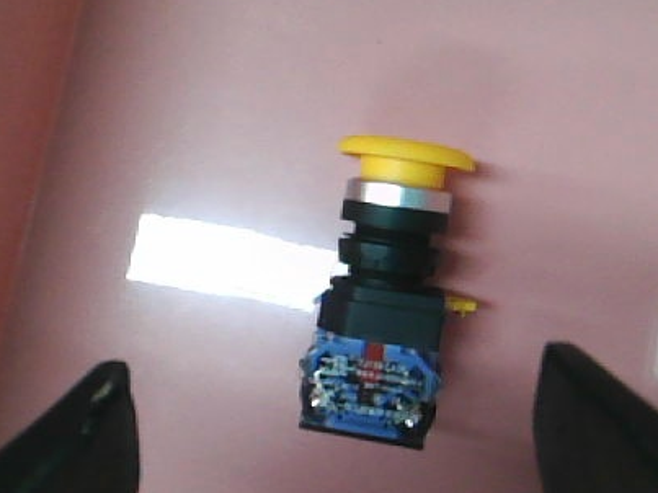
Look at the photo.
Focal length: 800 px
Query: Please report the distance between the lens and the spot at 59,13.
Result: Close to 0.241 m.
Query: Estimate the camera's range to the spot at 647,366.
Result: I'd say 0.232 m.
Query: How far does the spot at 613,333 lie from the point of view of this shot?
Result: Close to 0.234 m.
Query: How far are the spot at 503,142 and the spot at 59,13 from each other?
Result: I'd say 0.140 m.
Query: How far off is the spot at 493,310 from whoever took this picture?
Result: Roughly 0.238 m.
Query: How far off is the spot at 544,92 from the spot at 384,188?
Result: The distance is about 0.066 m.
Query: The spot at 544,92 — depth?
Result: Somewhere near 0.240 m.
